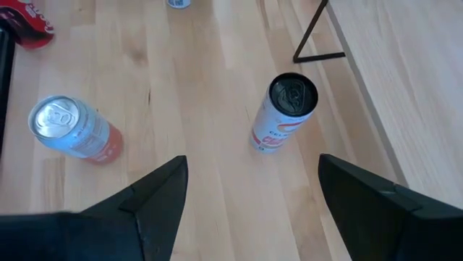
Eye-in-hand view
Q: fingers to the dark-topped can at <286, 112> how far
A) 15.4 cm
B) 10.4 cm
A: A
